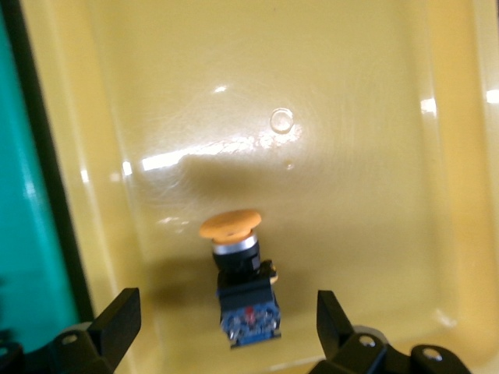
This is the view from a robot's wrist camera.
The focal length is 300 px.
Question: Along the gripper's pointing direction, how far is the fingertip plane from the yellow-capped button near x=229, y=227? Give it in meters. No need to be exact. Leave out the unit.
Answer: 0.03

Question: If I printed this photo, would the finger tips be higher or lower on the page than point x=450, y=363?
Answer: Higher.

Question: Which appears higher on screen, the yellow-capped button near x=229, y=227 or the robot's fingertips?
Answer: The yellow-capped button near x=229, y=227.

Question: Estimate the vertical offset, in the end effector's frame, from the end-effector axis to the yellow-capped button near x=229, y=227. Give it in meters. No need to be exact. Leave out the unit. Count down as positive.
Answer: -0.03

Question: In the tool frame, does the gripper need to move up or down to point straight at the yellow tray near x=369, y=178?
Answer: up

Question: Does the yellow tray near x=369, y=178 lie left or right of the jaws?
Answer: right

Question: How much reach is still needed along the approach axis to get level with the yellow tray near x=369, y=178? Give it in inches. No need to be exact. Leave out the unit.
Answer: 2

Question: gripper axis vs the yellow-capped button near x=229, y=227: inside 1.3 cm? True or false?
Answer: False.

